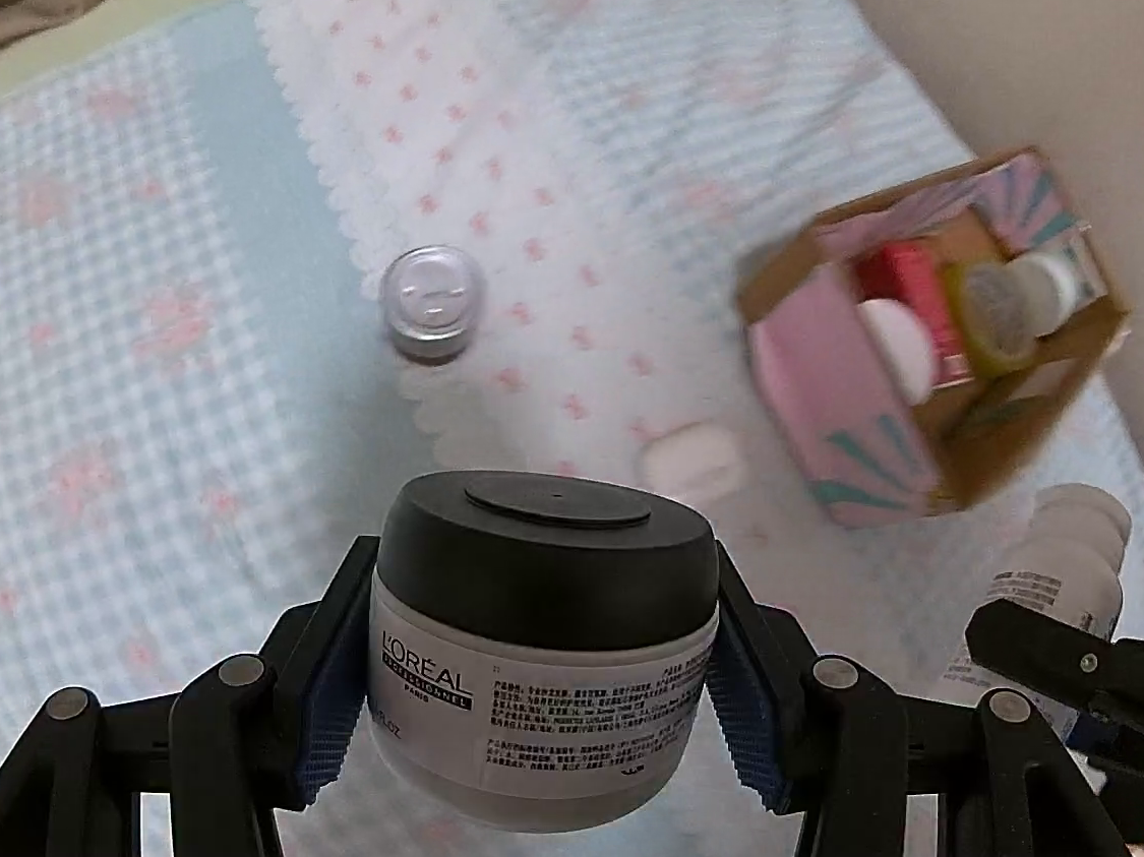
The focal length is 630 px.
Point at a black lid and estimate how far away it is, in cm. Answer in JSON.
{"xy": [515, 558], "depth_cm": 7.8}
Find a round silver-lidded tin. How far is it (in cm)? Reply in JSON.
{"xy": [429, 287], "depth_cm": 30.8}
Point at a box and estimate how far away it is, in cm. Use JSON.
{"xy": [882, 462], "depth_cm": 29.8}
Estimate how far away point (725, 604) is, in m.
0.099
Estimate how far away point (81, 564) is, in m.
0.260
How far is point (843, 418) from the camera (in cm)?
31.4
